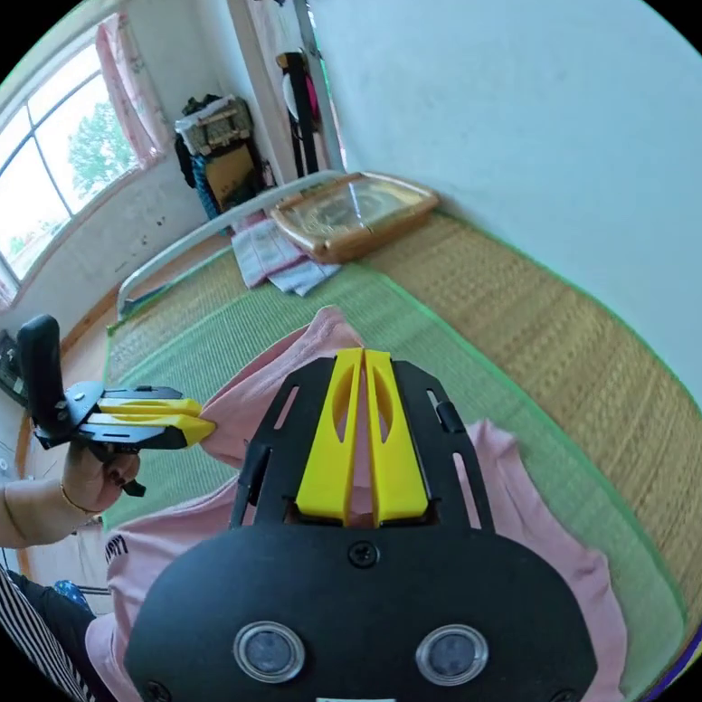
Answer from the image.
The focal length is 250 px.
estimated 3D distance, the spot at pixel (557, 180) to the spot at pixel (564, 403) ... 41.5cm
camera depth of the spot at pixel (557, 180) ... 31.8cm
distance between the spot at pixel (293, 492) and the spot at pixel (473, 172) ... 70.4cm
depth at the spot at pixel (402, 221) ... 56.6cm
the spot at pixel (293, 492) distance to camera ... 6.1cm
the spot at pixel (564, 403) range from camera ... 29.5cm
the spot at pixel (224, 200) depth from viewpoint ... 199.3cm
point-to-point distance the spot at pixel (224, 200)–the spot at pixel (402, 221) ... 222.5cm
